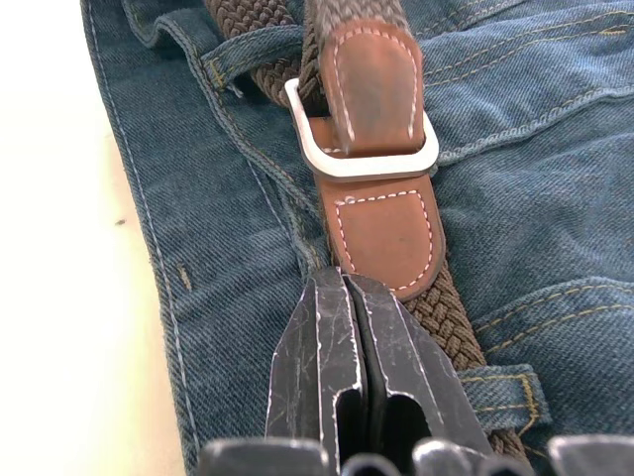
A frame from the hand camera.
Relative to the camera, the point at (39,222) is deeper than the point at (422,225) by 2.7 centimeters.
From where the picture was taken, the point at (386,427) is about 6.1 centimeters away.
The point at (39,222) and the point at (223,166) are 6.4 centimeters apart.
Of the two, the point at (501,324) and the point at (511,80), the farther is the point at (511,80).
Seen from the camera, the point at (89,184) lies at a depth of 13.4 centimeters.
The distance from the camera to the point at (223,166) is 12.7 centimeters.
